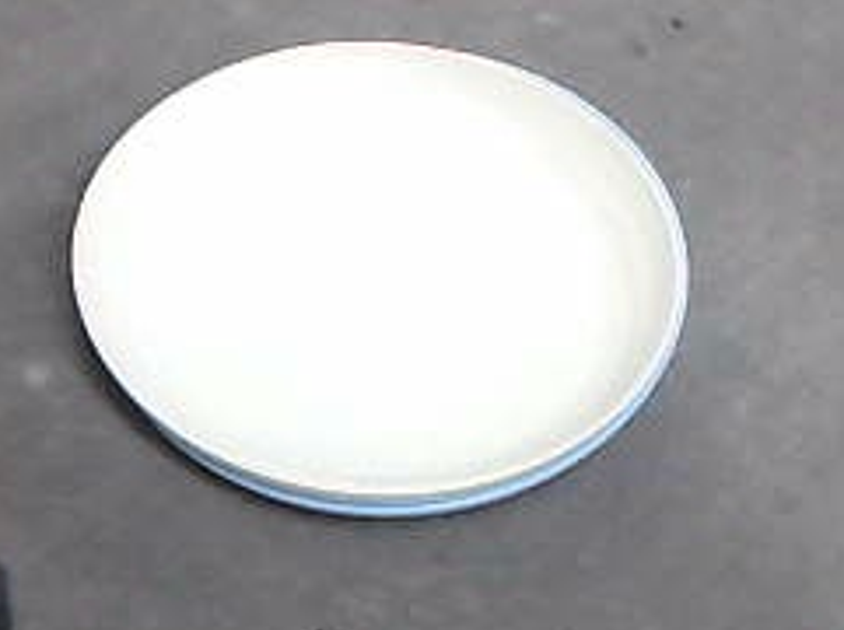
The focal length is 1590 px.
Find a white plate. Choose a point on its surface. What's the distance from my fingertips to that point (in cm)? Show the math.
Where the fingertips would meet: at (617, 589), depth ≈ 12.3 cm
White plate: at (379, 274), depth ≈ 56.3 cm
Ahead = object depth - fingertip depth = 56.3 - 12.3 = 44.0 cm
Right of the fingertips ≈ -8.1 cm
Down from the fingertips ≈ -0.6 cm
Straight-line distance = sqrt(ahead^2 + right^2 + down^2) = sqrt(44.0^2 + (-8.1)^2 + (-0.6)^2) = 44.7 cm
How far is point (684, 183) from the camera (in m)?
0.609
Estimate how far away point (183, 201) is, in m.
0.572
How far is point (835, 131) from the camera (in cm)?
63.3
